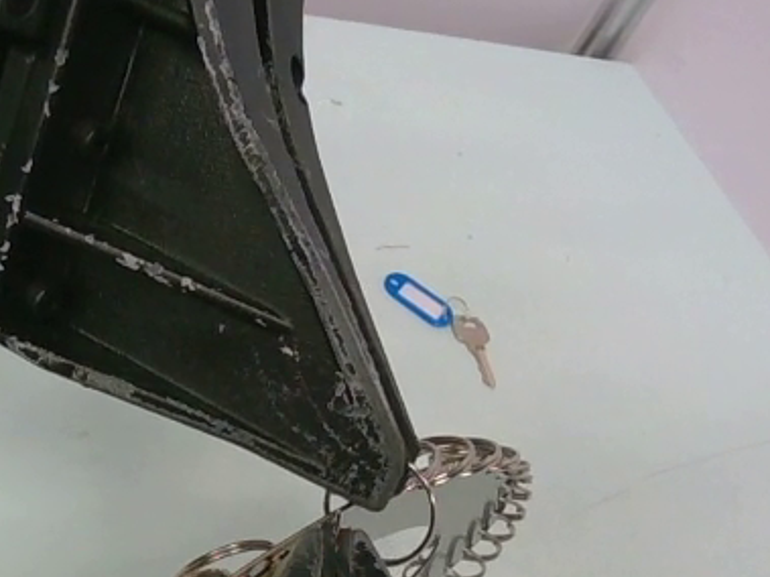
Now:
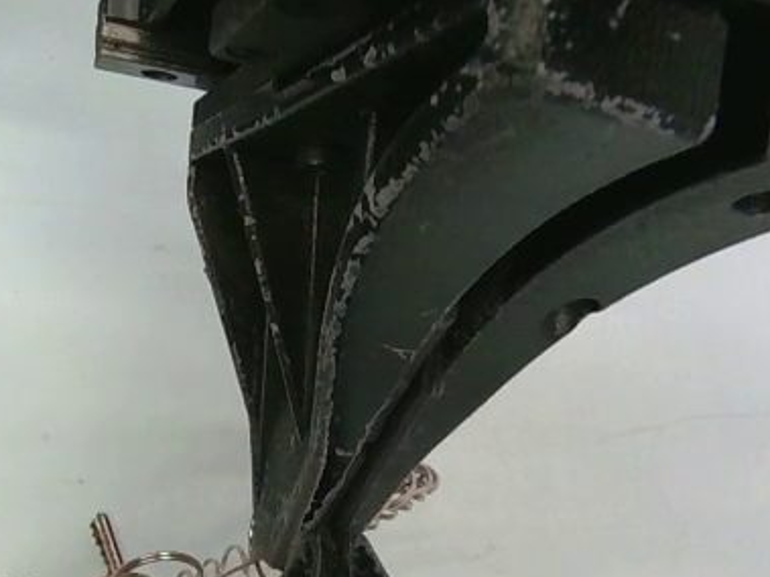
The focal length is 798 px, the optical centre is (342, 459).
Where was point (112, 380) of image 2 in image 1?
out of view
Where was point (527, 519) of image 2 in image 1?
out of view
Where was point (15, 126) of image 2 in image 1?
out of view
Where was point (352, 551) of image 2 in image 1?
on the gripper
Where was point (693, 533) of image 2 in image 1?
out of view
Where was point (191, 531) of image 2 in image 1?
out of view
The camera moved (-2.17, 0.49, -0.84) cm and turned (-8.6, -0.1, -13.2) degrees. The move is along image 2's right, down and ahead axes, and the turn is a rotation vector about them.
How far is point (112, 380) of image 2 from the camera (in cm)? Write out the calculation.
In image 1: out of view, so can't triangulate
Depth by eye ≈ 34.2 cm
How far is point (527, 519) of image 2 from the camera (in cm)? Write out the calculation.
In image 1: out of view, so can't triangulate
Depth by eye ≈ 42.3 cm
